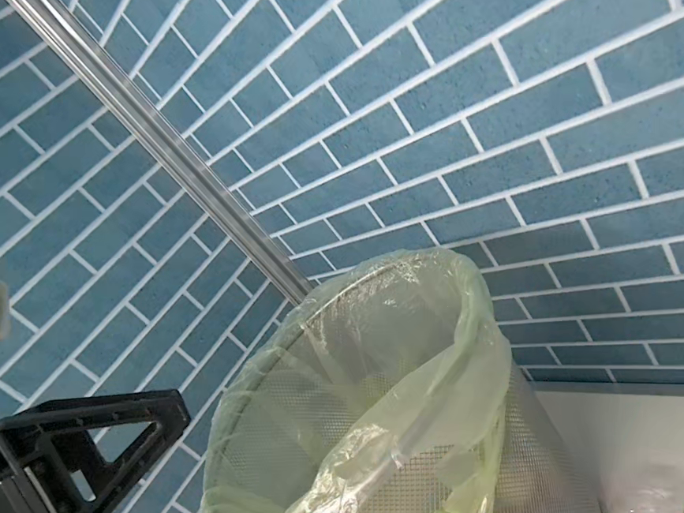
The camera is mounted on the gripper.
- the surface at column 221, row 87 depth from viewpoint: 0.684 m.
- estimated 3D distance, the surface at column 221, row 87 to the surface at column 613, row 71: 0.445 m.
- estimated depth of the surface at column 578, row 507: 0.394 m.
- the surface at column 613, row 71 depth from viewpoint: 0.382 m.
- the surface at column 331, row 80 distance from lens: 0.565 m.
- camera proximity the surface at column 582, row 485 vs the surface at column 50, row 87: The surface at column 582, row 485.
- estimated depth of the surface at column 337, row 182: 0.669 m.
